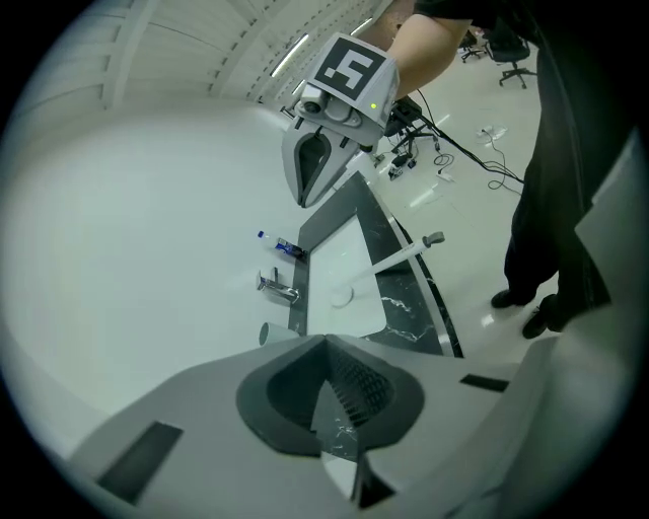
(1) whether the spot at column 286, row 329 is farther from the viewer than the spot at column 233, row 156
Solution: no
(2) Tell me whether the spot at column 270, row 187 is closer to the camera than the spot at column 228, row 294.
Solution: no
(3) Give the depth of the spot at column 285, row 235 relative to the camera. Roughly is fine.
Solution: around 92 cm
(4) Range to the spot at column 318, row 314? Roughly is fine.
Solution: around 55 cm
(5) i need the depth for the spot at column 236, row 194
Roughly is fine.
Solution: around 80 cm
(6) How far is the spot at column 285, row 235 to the spot at column 228, row 294? Roughly is fine.
Solution: around 50 cm
(7) How far is the spot at column 270, row 187 located from the spot at column 233, row 156? Roughly is fine.
Solution: around 40 cm
(8) What's the 3D distance the spot at column 318, row 314 to the spot at column 286, row 329? Roughly is fine.
Solution: around 13 cm
